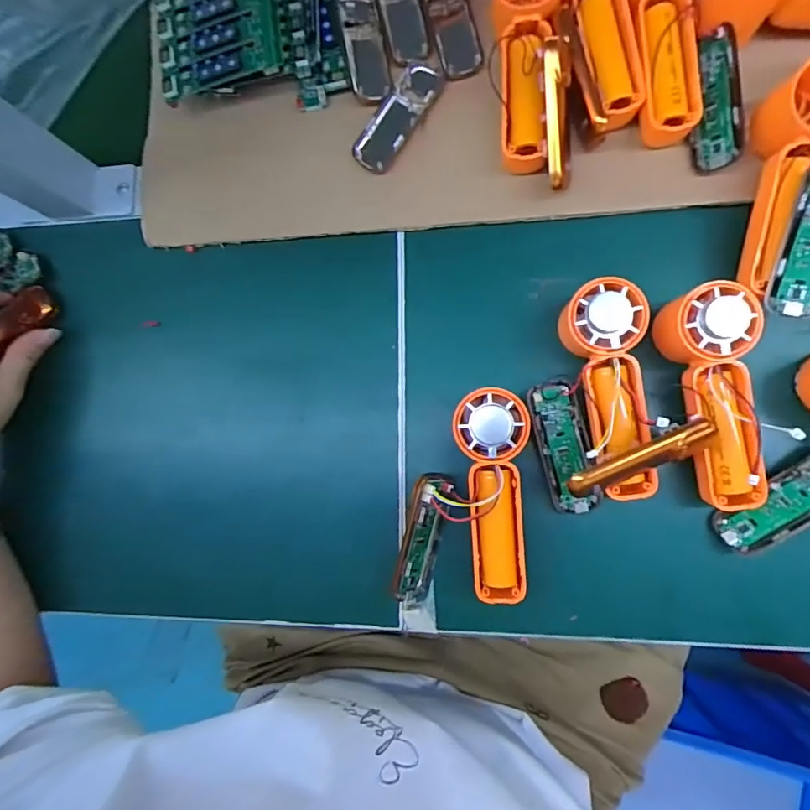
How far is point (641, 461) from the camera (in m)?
0.265
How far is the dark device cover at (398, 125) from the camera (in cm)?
34.3
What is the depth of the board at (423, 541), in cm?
31.3
